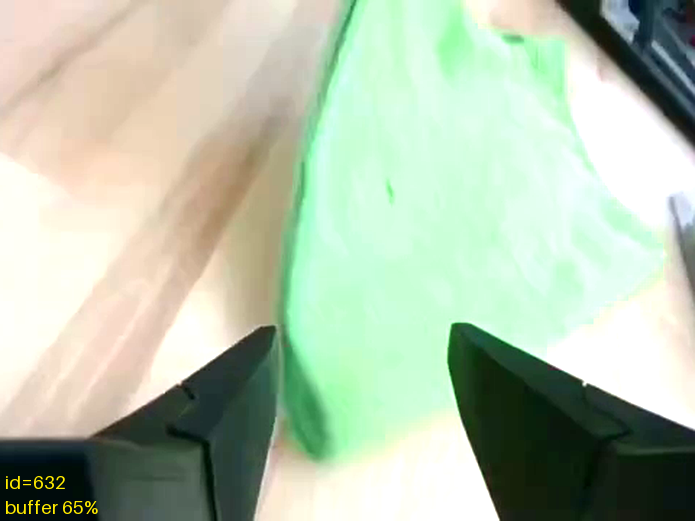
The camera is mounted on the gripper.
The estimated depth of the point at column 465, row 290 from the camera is 21.5 cm.
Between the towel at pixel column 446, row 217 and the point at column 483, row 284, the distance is 3.6 cm.
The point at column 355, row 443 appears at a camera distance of 15.4 cm.
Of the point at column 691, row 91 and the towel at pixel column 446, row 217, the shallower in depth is the towel at pixel column 446, row 217.
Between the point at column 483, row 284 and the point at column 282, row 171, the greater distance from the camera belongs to the point at column 483, row 284.
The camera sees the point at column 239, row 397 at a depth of 7.1 cm.
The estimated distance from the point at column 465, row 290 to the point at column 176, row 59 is 15.3 cm.
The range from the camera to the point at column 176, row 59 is 17.2 cm.
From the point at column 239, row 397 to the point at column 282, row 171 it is 12.6 cm.
